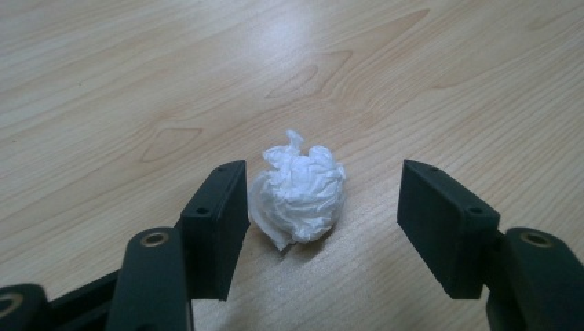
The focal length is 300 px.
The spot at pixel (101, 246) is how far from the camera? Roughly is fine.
About 0.12 m from the camera.
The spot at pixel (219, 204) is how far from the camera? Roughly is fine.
About 0.07 m from the camera.
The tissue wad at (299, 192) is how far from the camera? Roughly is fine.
About 0.10 m from the camera.
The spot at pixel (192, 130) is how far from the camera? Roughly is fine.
About 0.15 m from the camera.
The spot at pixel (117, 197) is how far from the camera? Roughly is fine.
About 0.13 m from the camera.
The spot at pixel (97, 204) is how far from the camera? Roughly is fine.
About 0.13 m from the camera.
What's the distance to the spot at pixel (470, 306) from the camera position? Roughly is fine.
I'd say 0.11 m.
